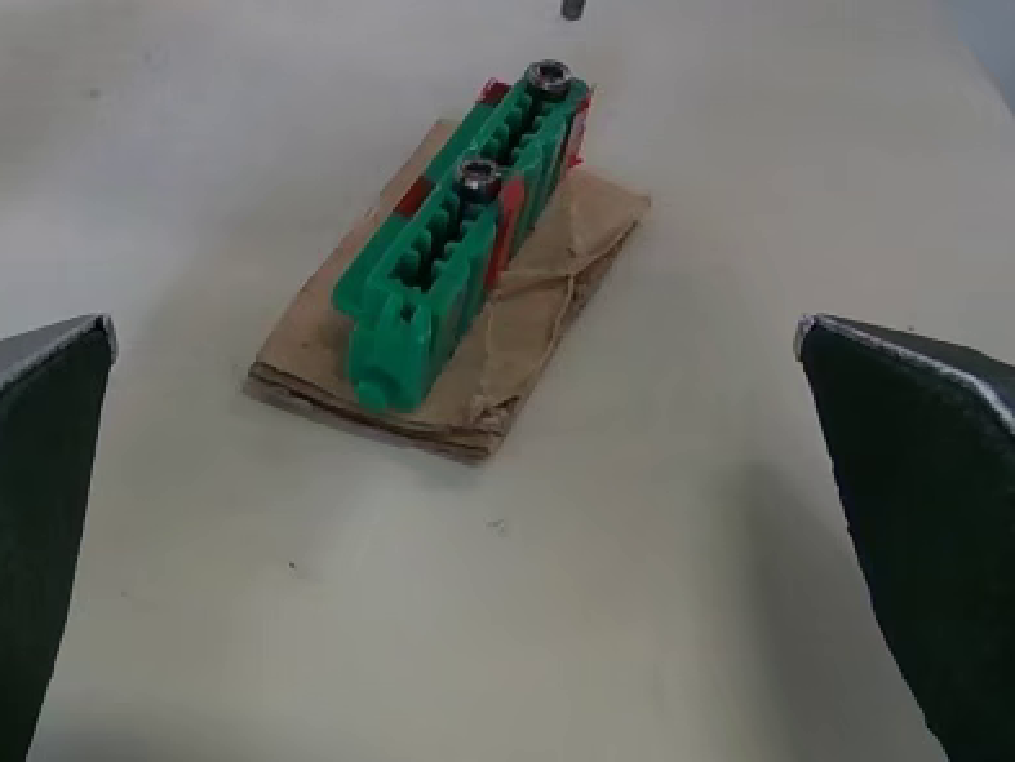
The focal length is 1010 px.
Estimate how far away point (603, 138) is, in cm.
13.9
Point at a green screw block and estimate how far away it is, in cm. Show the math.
Pixel: (411, 290)
Endpoints: (403, 197), (505, 262)
Apparent size = sqrt((505 - 403)**2 + (262 - 197)**2) = 121 px
Physical size ~ 1.3 cm
Distance from the camera = focal length * physical size / apparent size = 1010 * 1.3 / 121 = 10.9 cm
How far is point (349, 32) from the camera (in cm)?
15.5
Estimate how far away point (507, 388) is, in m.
0.105
